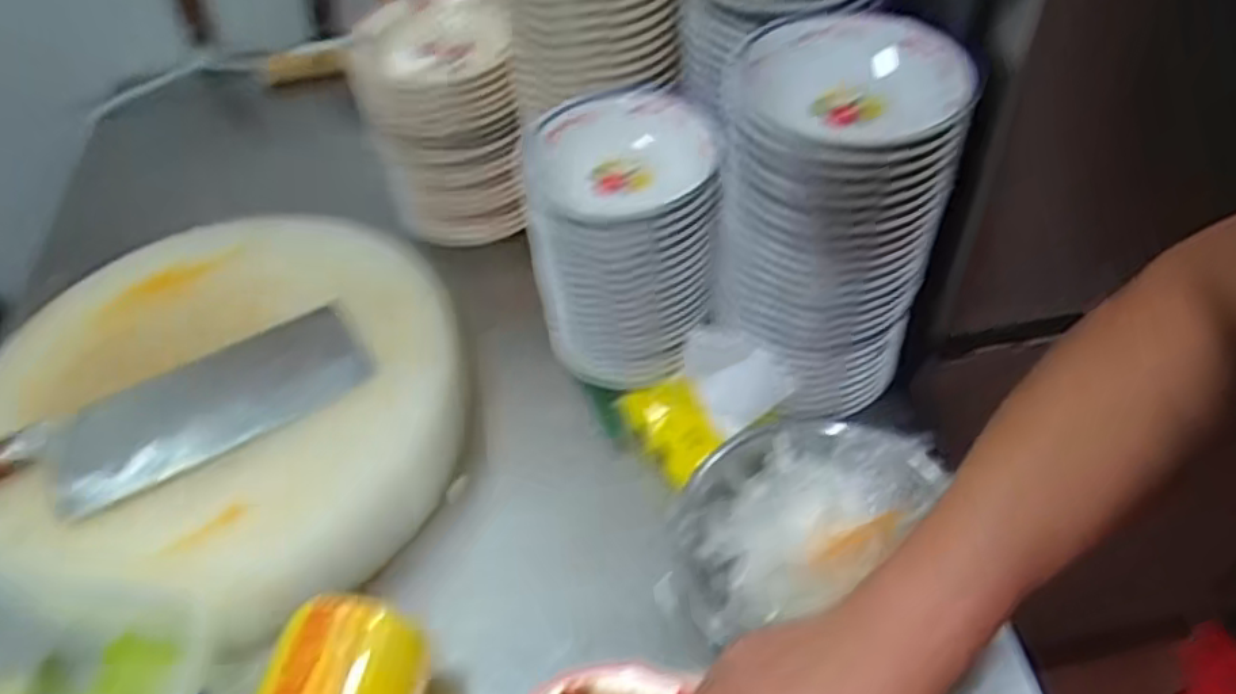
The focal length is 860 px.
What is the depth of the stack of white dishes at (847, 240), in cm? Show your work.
Edges: (889, 13), (783, 413)
True span ≈ 29.4 cm
Span in the image = √((889 - 783)² + (413 - 13)²) = 414 px
Distance from the camera = focal length · true span / span in the image = 860 · 29.4 / 414 = 61.1 cm
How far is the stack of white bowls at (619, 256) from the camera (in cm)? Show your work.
Edges: (615, 90), (615, 391)
True span ≈ 24.9 cm
Span in the image = 391 - 90 = 301 px
Distance from the camera = focal length · true span / span in the image = 860 · 24.9 / 301 = 71.1 cm
